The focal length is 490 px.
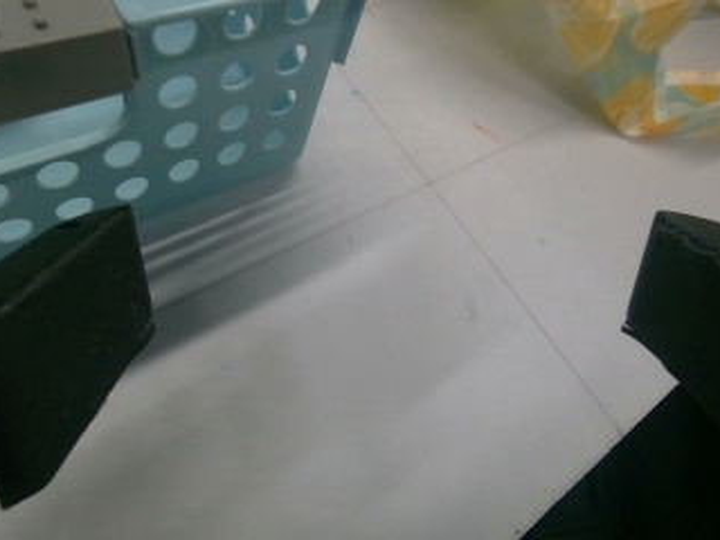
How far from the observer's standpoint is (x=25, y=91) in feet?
0.25

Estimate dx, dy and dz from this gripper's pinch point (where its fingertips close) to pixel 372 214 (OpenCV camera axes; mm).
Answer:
(1, -15, 66)

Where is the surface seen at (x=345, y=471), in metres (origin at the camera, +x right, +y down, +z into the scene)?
(-0.004, 0.055, 0.133)

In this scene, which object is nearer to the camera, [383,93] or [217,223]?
[217,223]

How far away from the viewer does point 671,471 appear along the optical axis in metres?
0.15

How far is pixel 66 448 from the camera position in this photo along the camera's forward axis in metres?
0.07

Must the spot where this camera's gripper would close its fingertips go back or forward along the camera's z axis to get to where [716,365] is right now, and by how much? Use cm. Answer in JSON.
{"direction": "back", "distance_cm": 3.6}

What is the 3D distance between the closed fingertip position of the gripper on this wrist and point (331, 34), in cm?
5.8

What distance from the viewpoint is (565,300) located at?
0.18 metres

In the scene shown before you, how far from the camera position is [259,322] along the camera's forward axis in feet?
0.48

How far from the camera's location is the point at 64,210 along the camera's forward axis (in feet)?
0.40

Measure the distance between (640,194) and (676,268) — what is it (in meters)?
0.16

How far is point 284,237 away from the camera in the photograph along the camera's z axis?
16.1 centimetres

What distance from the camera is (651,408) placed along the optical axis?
0.544 feet

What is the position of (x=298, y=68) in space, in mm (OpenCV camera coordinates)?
(-16, -52, 126)

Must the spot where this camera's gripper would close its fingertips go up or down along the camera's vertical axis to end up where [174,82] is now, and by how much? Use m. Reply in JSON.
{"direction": "up", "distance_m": 0.036}

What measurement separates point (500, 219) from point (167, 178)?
0.12 meters

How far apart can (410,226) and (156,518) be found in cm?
11.7

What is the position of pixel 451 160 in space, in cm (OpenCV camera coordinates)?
(3.6, -4.3, 19.4)

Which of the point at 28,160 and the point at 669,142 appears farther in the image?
the point at 669,142

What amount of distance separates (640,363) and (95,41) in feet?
0.60

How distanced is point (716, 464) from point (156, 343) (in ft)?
0.58

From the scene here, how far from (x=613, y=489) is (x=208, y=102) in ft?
0.52

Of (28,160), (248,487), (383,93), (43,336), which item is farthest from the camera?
(383,93)

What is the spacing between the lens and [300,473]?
0.427 ft

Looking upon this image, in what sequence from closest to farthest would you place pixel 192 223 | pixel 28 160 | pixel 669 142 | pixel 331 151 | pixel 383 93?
1. pixel 28 160
2. pixel 192 223
3. pixel 331 151
4. pixel 383 93
5. pixel 669 142
